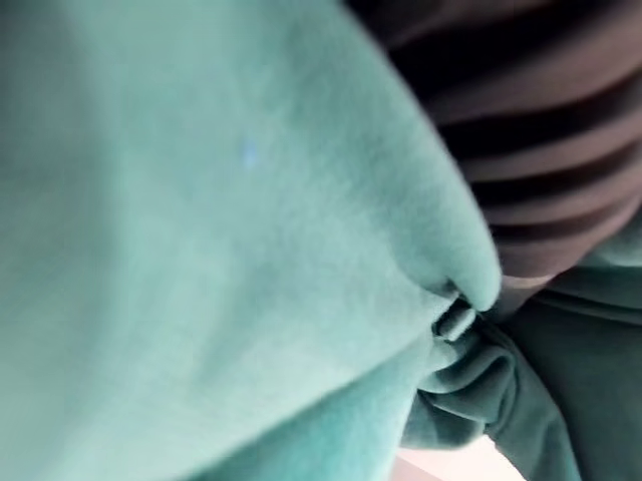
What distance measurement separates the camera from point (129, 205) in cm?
4.7

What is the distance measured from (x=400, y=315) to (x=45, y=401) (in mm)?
63

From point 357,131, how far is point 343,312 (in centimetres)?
3.6

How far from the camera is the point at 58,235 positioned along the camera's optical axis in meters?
0.041

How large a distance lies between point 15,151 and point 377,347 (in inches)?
2.78

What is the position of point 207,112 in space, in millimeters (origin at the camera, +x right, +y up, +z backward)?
(-20, 23, -50)

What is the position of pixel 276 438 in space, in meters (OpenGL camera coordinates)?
(-0.011, -0.038, -0.061)

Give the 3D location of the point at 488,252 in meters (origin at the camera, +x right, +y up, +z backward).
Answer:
(0.038, -0.001, -0.072)

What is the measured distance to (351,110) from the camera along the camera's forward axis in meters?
0.053

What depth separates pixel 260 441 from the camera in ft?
0.198

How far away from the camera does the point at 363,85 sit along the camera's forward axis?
0.052 m

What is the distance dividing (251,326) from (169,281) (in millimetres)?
16

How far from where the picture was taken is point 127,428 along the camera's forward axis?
0.150 ft

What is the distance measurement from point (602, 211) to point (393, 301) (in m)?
0.059

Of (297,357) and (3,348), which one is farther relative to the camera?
(297,357)

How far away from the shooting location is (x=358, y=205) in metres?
0.061

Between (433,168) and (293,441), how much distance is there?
6.1 centimetres

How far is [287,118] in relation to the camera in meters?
0.052

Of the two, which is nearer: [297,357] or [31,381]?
[31,381]

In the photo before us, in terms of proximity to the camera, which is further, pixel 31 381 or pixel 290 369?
pixel 290 369

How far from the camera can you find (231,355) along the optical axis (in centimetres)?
5.5
